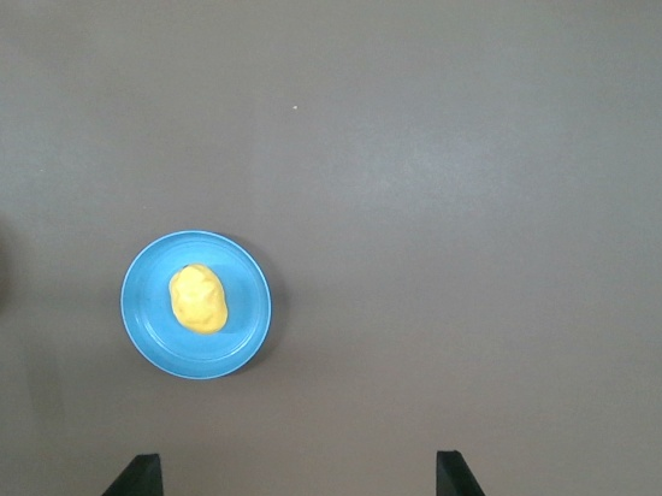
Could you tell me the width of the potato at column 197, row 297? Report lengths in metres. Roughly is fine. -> roughly 0.07 m
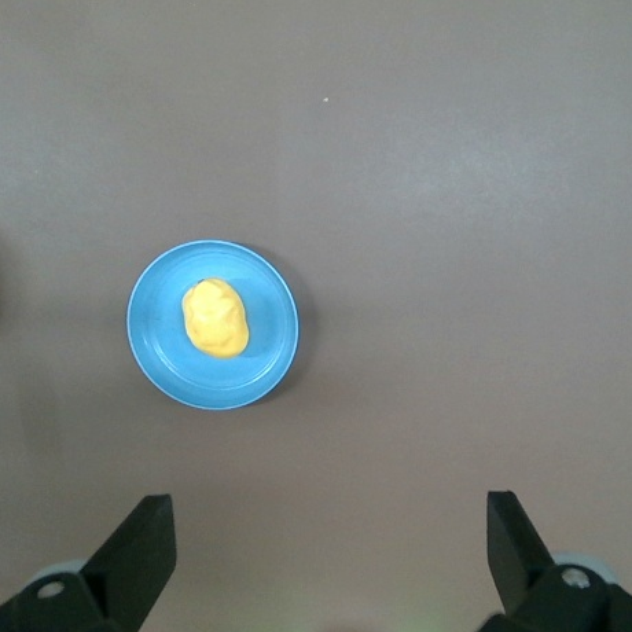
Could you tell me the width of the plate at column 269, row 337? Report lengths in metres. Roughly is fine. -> roughly 0.20 m
